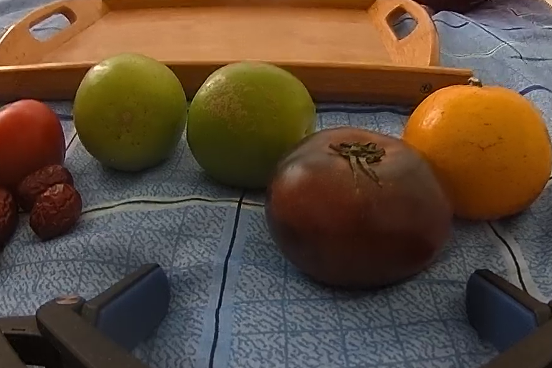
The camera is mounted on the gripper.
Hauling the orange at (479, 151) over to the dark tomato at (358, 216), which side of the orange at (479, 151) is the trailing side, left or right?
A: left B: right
B

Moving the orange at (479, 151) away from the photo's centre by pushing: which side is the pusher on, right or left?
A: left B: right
A

